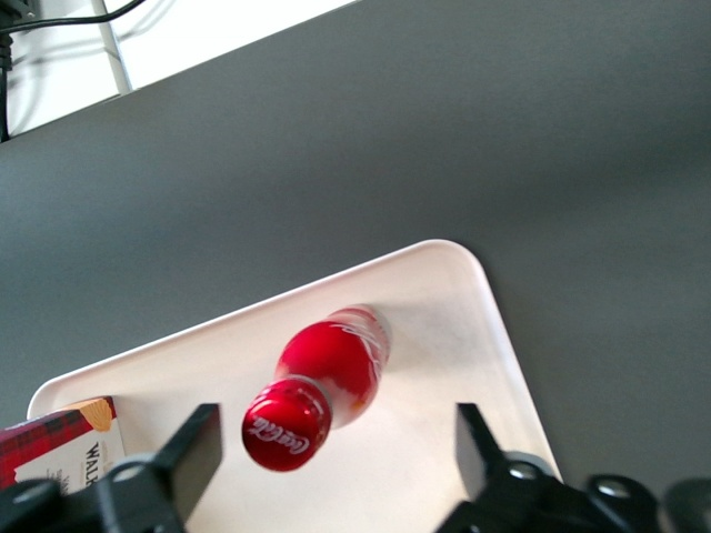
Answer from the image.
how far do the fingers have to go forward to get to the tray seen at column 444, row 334 ~0.156 meters
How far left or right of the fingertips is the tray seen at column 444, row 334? Right: 0.070 meters
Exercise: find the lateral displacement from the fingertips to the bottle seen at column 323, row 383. Left: 0.005 meters
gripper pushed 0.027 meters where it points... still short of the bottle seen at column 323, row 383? No
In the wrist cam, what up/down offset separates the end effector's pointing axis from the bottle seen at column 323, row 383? Up: 0.006 meters
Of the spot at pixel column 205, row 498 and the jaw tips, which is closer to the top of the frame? The jaw tips
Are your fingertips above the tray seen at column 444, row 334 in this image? No
